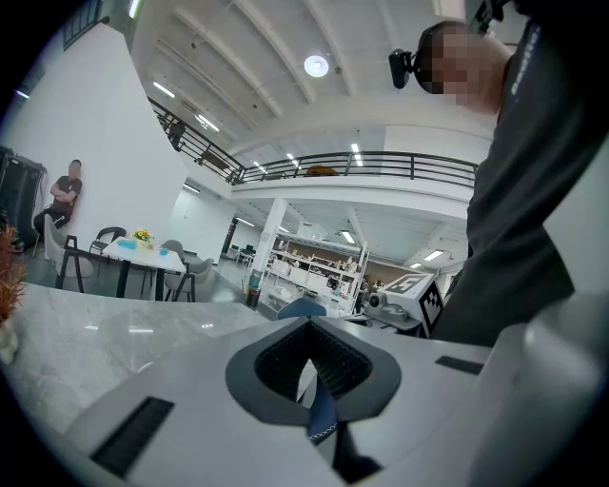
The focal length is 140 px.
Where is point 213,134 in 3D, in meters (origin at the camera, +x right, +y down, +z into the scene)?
(-4.304, -5.134, 4.963)

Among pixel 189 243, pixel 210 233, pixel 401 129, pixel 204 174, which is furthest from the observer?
pixel 210 233

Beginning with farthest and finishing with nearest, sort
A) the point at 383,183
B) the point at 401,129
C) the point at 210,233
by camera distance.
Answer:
the point at 210,233 > the point at 401,129 > the point at 383,183

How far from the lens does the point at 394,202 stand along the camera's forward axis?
193.5 cm

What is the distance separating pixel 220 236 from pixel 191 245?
116.3 centimetres

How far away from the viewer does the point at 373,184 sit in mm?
2080

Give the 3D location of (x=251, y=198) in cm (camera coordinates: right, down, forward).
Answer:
(-154.6, -132.3, 378.3)

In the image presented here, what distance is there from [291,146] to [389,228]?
5.177 metres

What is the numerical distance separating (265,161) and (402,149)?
6.603 meters

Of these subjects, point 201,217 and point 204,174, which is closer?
point 204,174

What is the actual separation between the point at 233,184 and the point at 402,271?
7.106 m

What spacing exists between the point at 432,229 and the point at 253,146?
6.773 m

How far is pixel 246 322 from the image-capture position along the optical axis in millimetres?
643

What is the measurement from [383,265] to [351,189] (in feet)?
13.511

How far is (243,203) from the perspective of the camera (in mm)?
4846

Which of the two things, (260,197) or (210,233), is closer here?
(260,197)

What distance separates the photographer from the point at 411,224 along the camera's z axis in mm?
2620

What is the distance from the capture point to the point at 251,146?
507.2 cm

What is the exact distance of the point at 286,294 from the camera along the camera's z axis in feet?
8.977

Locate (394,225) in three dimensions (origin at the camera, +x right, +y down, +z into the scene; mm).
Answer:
(1991, -441, 2955)

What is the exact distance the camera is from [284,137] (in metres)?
4.473

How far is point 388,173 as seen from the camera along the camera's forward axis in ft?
7.505
